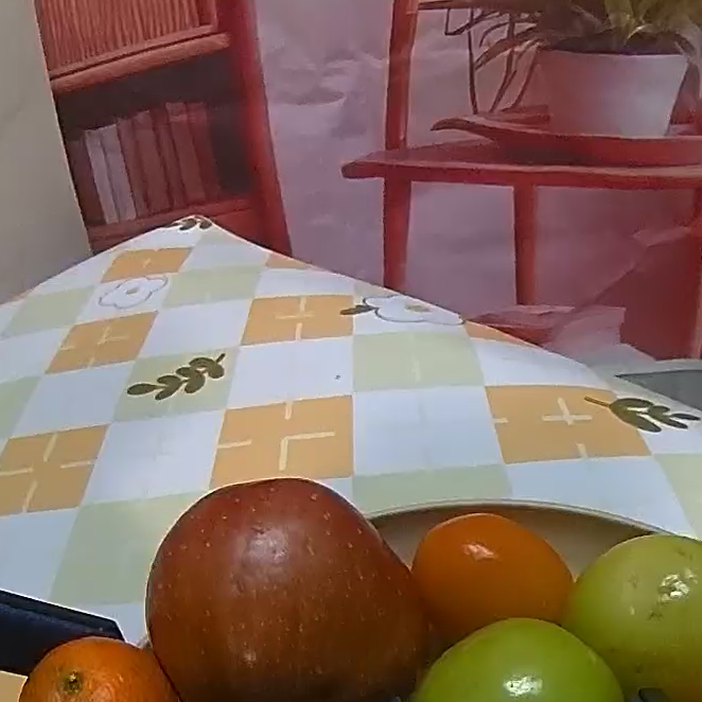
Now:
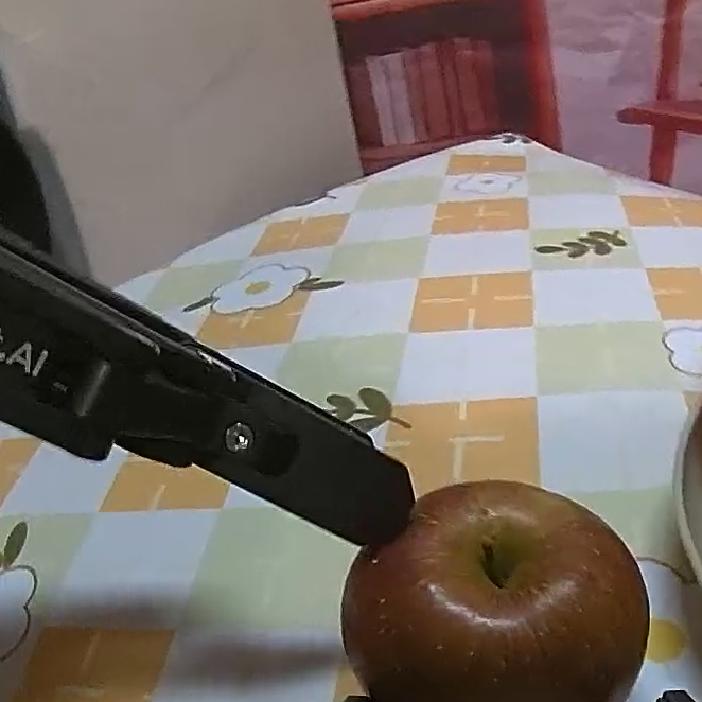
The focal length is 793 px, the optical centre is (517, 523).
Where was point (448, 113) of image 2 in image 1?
[166, 184]
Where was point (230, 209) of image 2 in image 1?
[1, 281]
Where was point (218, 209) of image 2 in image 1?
out of view
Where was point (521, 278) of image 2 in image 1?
[97, 434]
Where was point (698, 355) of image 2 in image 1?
hidden
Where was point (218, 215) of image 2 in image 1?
out of view
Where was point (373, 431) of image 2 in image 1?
out of view
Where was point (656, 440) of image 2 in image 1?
hidden
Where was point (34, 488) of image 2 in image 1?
out of view
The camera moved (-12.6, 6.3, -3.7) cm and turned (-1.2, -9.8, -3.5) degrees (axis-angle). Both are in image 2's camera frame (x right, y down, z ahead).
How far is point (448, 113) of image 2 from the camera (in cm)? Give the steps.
Same point in image 1: (166, 184)
Lens distortion: too large to triangulate
Estimated depth ≈ 72.1 cm
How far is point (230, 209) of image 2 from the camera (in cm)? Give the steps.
Same point in image 1: (1, 281)
Lens distortion: too large to triangulate
Estimated depth ≈ 109.4 cm
